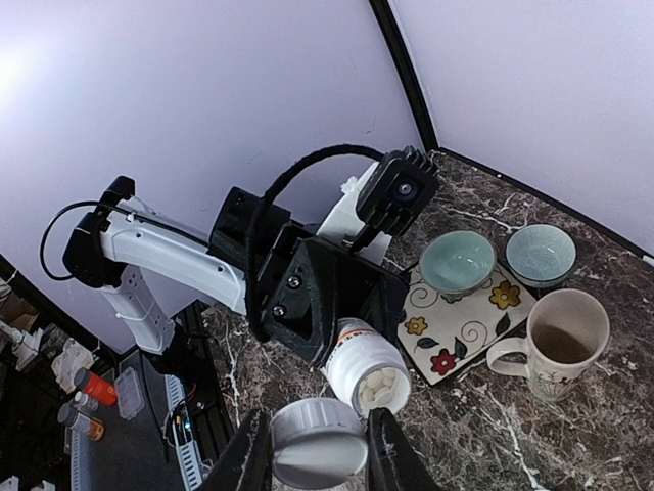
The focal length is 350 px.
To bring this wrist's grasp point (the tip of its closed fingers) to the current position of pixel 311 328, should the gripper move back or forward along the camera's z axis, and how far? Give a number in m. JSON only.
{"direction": "forward", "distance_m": 0.101}

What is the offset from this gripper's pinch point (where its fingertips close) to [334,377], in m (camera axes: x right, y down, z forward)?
(0.007, 0.004, 0.048)

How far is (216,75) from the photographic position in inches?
24.03

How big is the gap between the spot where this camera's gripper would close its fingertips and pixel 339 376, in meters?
0.046

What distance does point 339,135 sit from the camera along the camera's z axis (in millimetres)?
782

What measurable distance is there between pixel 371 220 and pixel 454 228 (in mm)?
476

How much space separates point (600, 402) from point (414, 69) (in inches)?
30.06

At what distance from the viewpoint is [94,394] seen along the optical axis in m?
0.644

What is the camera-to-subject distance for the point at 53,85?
0.477m

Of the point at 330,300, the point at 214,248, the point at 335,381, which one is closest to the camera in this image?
the point at 335,381

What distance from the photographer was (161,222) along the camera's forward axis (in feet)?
1.149

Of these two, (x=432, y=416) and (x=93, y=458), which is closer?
(x=432, y=416)

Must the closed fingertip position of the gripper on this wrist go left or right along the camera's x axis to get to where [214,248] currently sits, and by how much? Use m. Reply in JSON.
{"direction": "left", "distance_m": 0.102}

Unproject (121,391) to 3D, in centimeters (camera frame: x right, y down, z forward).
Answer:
(-46.0, 33.9, 68.6)

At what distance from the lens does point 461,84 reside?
636mm

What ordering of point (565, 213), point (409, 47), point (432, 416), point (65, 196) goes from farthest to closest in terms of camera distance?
point (409, 47)
point (65, 196)
point (565, 213)
point (432, 416)

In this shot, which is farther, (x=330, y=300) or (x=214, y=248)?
(x=214, y=248)

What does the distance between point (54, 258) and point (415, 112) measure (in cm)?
92.3

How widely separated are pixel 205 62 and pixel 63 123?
30.2 cm

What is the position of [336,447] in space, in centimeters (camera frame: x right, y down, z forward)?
(0.5, 5.5, 8.5)

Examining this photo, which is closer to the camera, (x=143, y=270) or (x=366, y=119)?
(x=143, y=270)

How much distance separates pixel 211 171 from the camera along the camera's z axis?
699 millimetres

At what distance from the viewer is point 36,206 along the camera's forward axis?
0.559m

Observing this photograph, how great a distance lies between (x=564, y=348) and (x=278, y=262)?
0.377 metres

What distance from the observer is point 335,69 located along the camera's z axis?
0.701 m

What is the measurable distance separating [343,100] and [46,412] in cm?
274.4

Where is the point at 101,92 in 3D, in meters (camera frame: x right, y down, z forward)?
(-0.406, -0.289, 0.530)
